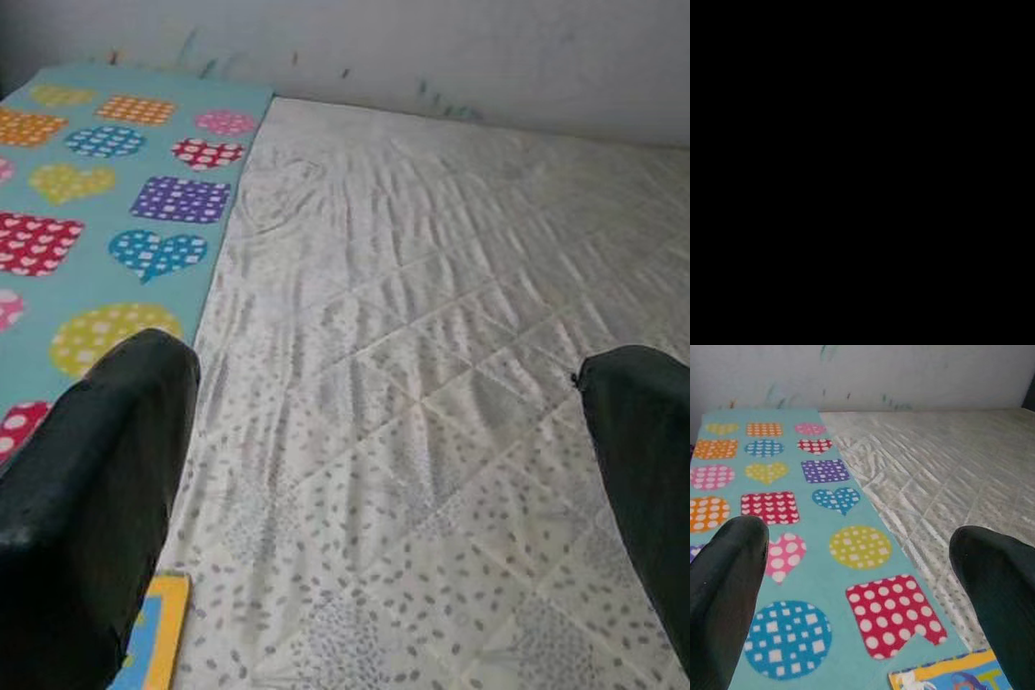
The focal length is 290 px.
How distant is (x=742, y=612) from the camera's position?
0.251 feet

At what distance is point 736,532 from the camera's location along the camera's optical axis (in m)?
0.082

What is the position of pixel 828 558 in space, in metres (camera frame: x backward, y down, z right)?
(-0.580, 0.082, -0.067)

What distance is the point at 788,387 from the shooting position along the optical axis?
4.060ft

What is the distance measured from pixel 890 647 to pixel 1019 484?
71.5 cm

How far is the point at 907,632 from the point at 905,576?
117 millimetres

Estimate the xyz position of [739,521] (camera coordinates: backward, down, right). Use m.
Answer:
(-0.089, 0.001, -0.038)

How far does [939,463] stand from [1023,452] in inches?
15.81

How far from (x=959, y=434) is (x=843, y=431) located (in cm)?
49.8

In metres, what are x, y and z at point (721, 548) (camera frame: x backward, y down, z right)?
(-0.073, 0.008, -0.037)

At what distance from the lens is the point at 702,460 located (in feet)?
2.697

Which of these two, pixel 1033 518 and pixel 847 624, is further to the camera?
pixel 1033 518

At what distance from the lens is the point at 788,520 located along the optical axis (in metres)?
0.662

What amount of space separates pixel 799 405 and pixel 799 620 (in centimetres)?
108.3

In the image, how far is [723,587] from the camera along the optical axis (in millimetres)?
64

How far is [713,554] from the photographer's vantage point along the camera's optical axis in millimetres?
71

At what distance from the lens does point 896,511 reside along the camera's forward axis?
2.418ft

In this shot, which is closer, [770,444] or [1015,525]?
[1015,525]

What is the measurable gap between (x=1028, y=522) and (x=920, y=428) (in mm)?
667

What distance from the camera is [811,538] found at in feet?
2.039

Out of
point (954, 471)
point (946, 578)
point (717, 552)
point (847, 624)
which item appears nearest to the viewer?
point (717, 552)

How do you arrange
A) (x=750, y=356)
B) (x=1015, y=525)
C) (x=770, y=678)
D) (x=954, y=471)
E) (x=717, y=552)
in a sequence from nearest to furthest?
(x=717, y=552) < (x=770, y=678) < (x=1015, y=525) < (x=954, y=471) < (x=750, y=356)

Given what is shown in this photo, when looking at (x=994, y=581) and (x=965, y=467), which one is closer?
(x=994, y=581)
